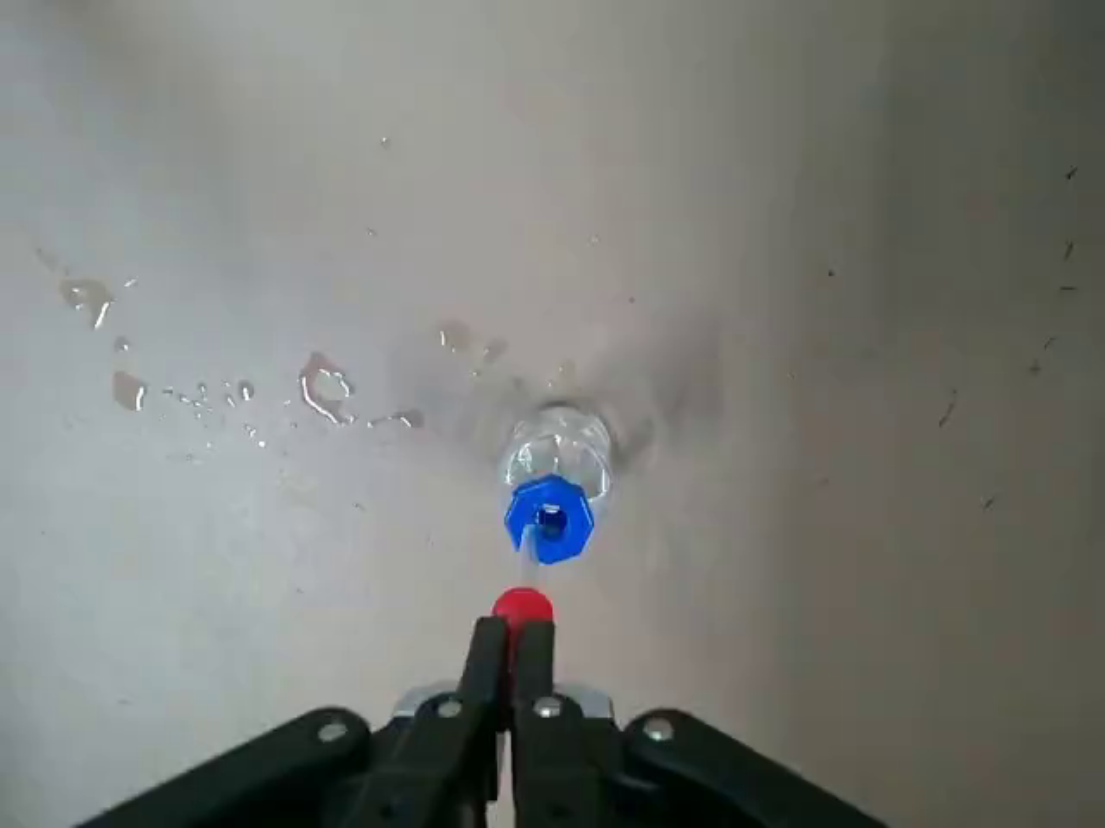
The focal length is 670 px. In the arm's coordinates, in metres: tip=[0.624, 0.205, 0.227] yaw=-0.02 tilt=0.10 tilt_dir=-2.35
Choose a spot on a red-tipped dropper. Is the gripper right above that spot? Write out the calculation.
Red-tipped dropper: at (522, 604)
Where the gripper would land: (553, 499)
Offset right in the picture ≈ 0.000 m
Offset up in the picture ≈ 0.008 m, after correcting for the viewing angle (in raw pixels, the point is below the landing spot)
Picture right, in the arm's axes = (cos(yaw), sin(yaw)) = (cos(-0.02), sin(-0.02)) = (1.000, -0.020)
Picture up, in the arm's axes = (-sin(yaw), cos(yaw)) = (0.020, 1.000)
Move = offset right × picture right + offset up × picture up = 0.000 × (1.000, -0.020) + 0.008 × (0.020, 1.000) = (0.000, 0.008) m
New position = tip + move = (0.624, 0.205) + (0.000, 0.008) = (0.624, 0.213) m
Distance to move = √(0.000² + 0.008²) = 0.008 m
Lined up (within 0.02 m)? 0.008 < 0.02, so yes
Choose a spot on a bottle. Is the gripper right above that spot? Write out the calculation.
Bottle: at (556, 464)
Where the gripper would land: (553, 499)
Offset right in the picture ≈ -0.001 m
Offset up in the picture ≈ 0.008 m
Picture right, in the arm's axes = (cos(yaw), sin(yaw)) = (cos(-0.02), sin(-0.02)) = (1.000, -0.020)
Picture up, in the arm's axes = (-sin(yaw), cos(yaw)) = (0.020, 1.000)
Move = offset right × picture right + offset up × picture up = -0.001 × (1.000, -0.020) + 0.008 × (0.020, 1.000) = (-0.001, 0.008) m
New position = tip + move = (0.624, 0.205) + (-0.001, 0.008) = (0.623, 0.213) m
Distance to move = √((-0.001)² + 0.008²) = 0.008 m
Lined up (within 0.02 m)? 0.008 < 0.02, so yes
